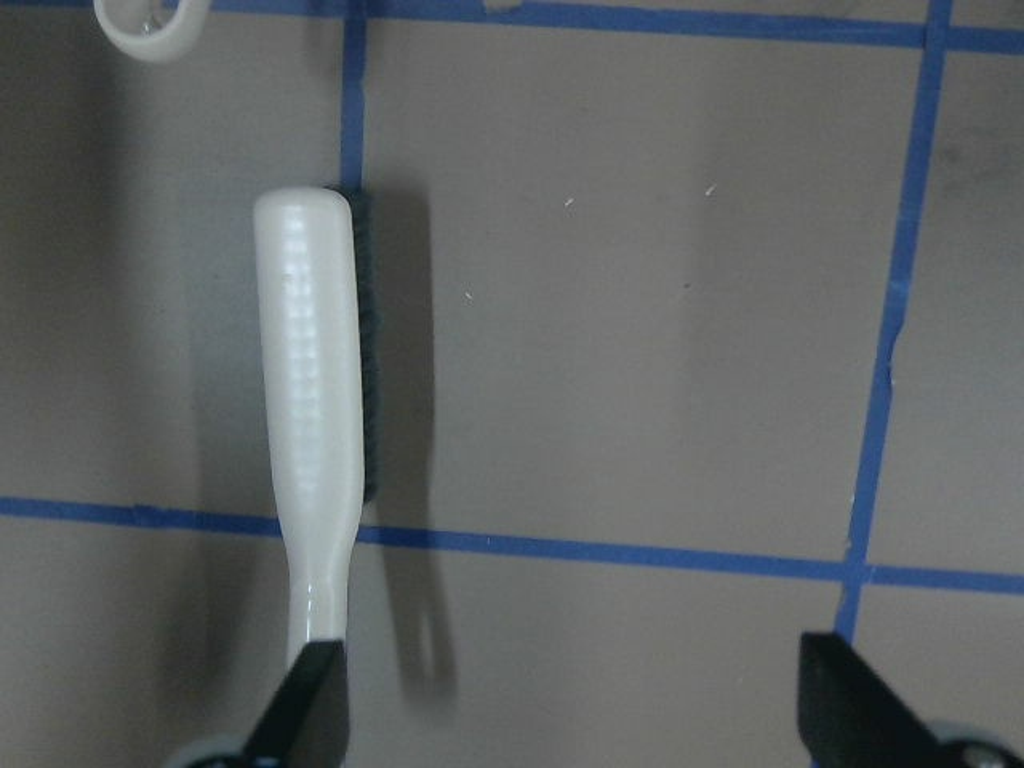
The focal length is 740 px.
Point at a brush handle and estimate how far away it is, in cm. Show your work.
Pixel: (304, 224)
Opposite edges: (268, 426), (361, 420)
Size in pixels = √((361 - 268)² + (426 - 420)²) = 93 px
True size ≈ 3.6 cm
Depth = focal length × true size / size in pixels = 740 × 3.6 / 93 = 28.6 cm
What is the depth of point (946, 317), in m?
0.33
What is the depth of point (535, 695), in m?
0.37
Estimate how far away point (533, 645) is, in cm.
36.8
